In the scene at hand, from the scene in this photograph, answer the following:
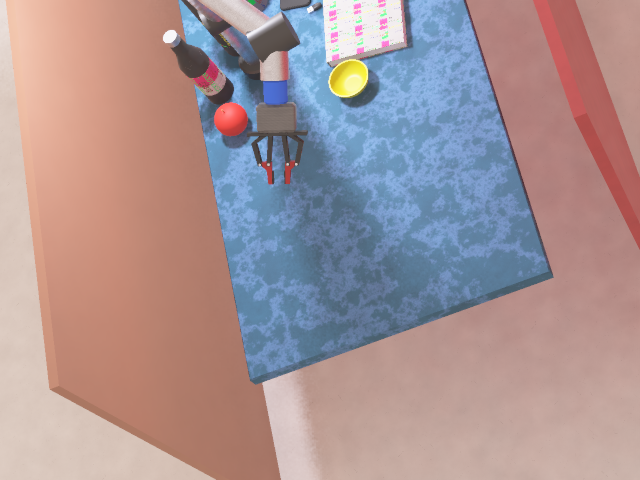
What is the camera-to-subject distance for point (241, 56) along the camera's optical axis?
113.82 inches

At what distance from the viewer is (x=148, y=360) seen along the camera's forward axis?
9.516 feet

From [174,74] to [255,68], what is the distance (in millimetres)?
874

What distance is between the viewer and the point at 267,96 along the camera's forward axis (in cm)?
238.3

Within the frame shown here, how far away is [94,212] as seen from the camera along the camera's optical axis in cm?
291.4

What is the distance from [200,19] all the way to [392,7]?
39.3 cm

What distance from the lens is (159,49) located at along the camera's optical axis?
3694 mm

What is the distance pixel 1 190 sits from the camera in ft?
13.440

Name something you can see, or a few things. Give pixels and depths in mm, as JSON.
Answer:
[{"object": "bowl", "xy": [348, 78], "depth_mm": 2842}]

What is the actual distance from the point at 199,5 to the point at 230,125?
0.945 ft

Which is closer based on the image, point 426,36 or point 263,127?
point 263,127

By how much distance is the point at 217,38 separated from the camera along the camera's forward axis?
115.11 inches

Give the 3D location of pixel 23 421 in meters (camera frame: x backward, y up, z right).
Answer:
(-3.745, -0.486, -0.794)

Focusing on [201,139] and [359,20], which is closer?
[359,20]

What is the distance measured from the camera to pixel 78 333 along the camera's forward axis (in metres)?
2.641

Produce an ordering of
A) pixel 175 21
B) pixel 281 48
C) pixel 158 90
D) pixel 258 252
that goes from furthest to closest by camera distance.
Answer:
1. pixel 175 21
2. pixel 158 90
3. pixel 258 252
4. pixel 281 48

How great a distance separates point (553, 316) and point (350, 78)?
827mm

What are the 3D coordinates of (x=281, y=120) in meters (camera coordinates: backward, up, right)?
(-2.390, 0.204, -0.066)
